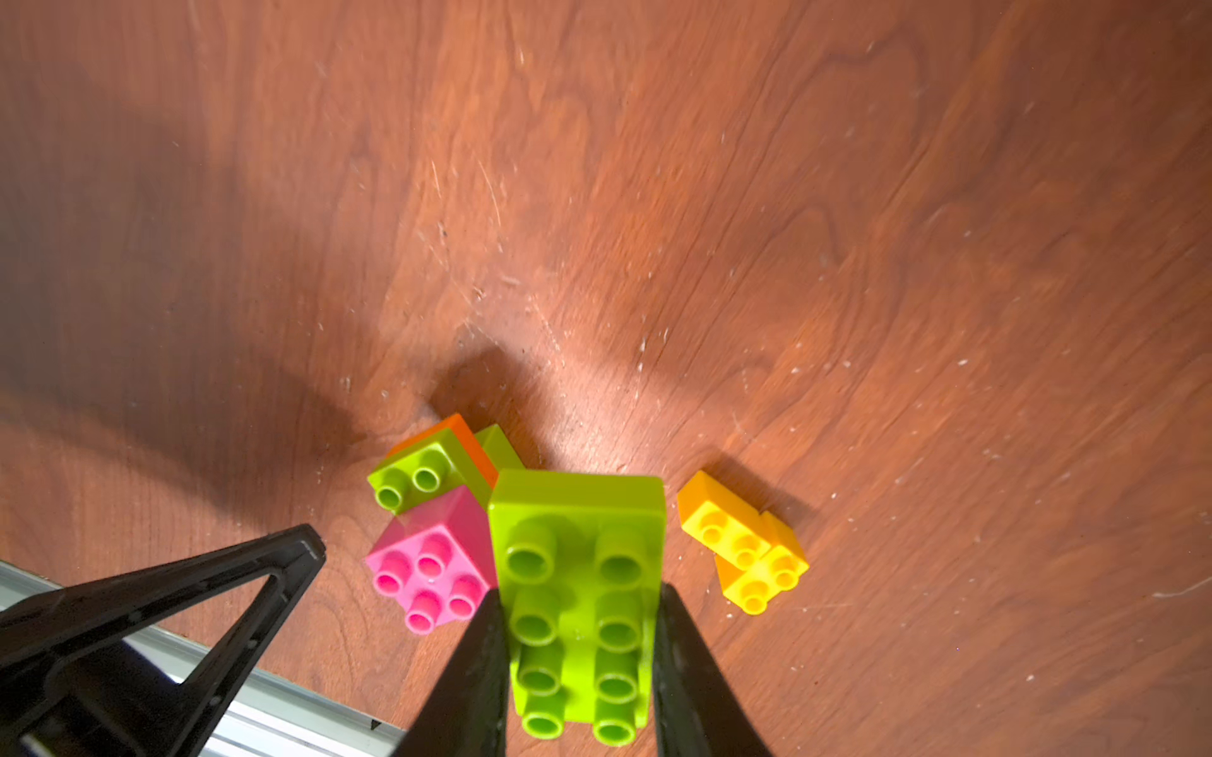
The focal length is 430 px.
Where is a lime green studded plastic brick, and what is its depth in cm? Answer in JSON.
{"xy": [427, 469], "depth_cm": 13.6}
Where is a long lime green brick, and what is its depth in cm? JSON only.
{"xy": [578, 529], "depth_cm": 7.5}
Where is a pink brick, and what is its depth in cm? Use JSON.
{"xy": [431, 563], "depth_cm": 13.1}
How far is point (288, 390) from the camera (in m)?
0.180
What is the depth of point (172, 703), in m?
0.140
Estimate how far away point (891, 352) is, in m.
0.150
